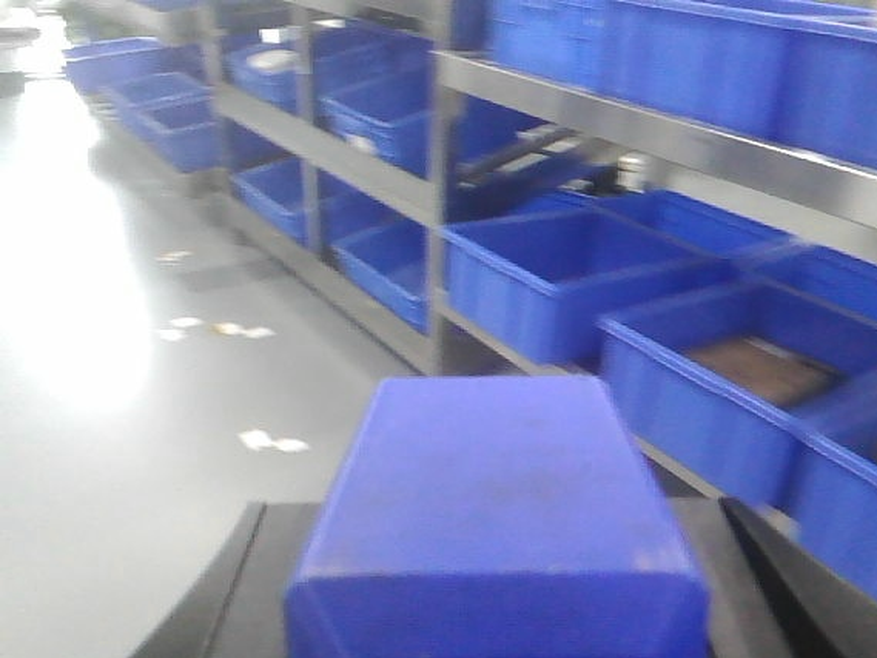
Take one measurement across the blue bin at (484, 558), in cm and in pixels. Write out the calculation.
True span ≈ 3.9 cm
Edges: (301, 558), (692, 558)
Span in pixels = 692 - 301 = 391 px
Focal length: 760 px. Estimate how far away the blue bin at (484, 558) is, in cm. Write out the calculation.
Distance from the camera = focal length × true span / span in pixels = 760 × 3.9 / 391 = 7.6 cm
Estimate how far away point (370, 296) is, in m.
2.12
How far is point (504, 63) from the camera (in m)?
1.48
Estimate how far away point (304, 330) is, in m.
2.30
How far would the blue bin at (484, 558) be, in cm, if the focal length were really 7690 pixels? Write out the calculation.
Distance from the camera = focal length × true span / span in pixels = 7690 × 3.9 / 391 = 76.7 cm
